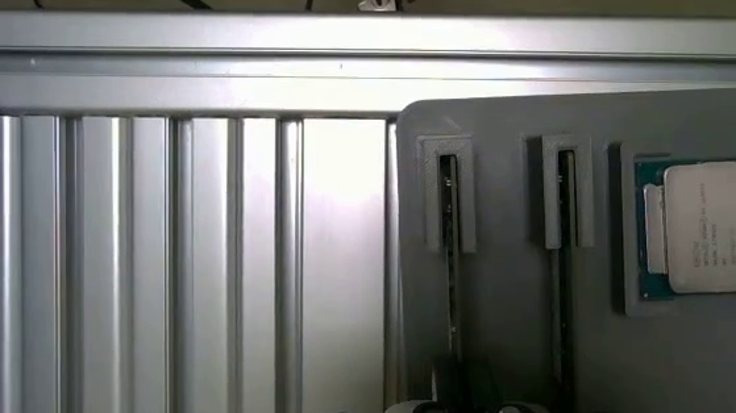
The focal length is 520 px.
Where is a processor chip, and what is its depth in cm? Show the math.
Pixel: (720, 204)
Endpoints: (721, 161), (726, 290)
Span in pixels = √((726 - 721)² + (290 - 161)²) = 129 px
Actual span ≈ 4.2 cm
Depth = focal length × actual span / span in pixels = 520 × 4.2 / 129 = 16.9 cm
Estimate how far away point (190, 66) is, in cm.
19.0
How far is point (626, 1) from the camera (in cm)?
104.9
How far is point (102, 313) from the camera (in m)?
0.190
